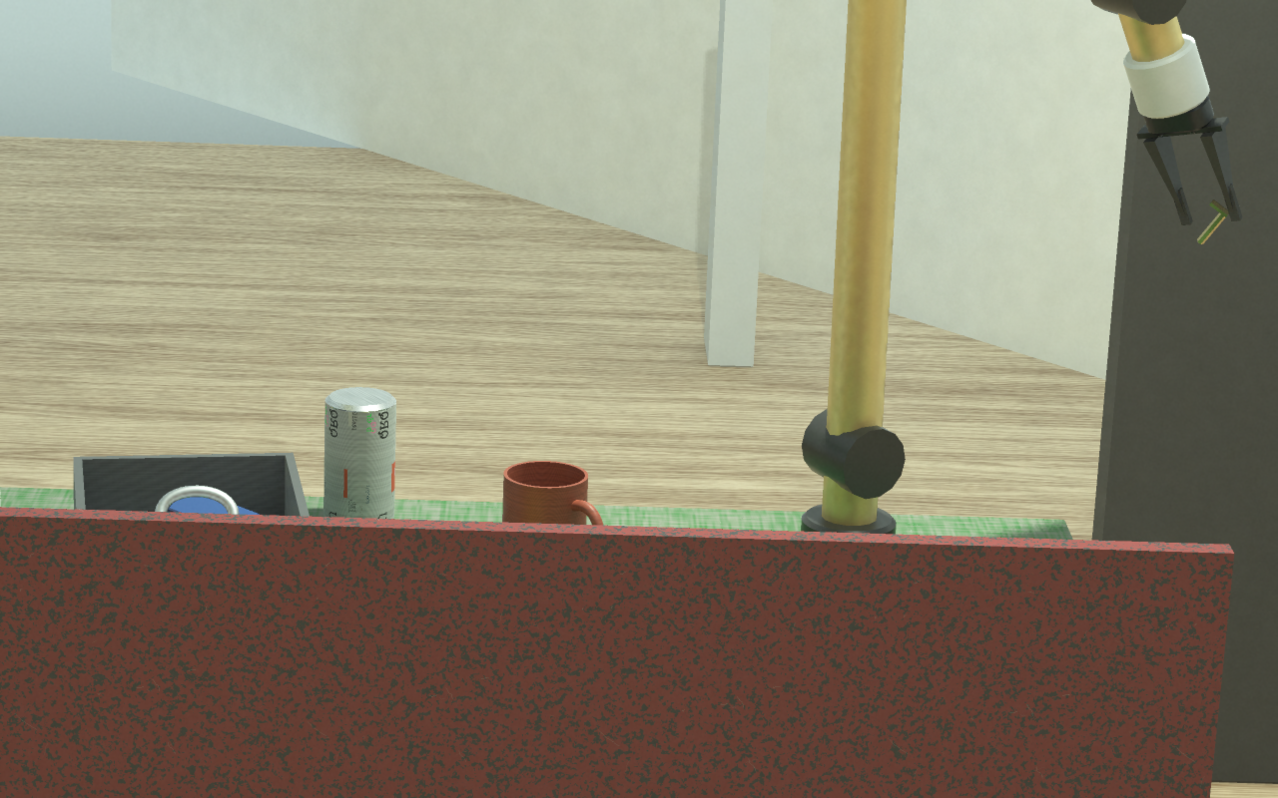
Prompt: The can seen at [359, 453] is less than 2 m from camera, true? Yes or no?
Response: No.

Prompt: which is nearer, the hex key seen at [1215, 221] or the point at [120, 284]
Response: The hex key seen at [1215, 221].

Prompt: Give me the depth of the point at [99, 459]. Answer in m.
Response: About 3.00 m.

Prompt: Please determine how far apart the can seen at [359, 453] and the point at [99, 459] are. Answer in m.
Response: About 0.24 m.

Prompt: Tell me whether the point at [856, 424] is closer to the camera than the point at [1049, 83]. Yes or no?
Response: Yes.

Prompt: how far away is the point at [120, 284] from the hex key seen at [1215, 221]
Answer in m.
Response: About 3.52 m.

Prompt: Is the point at [886, 232] set back farther from the camera than the point at [599, 501]? Yes or no?
Response: No.

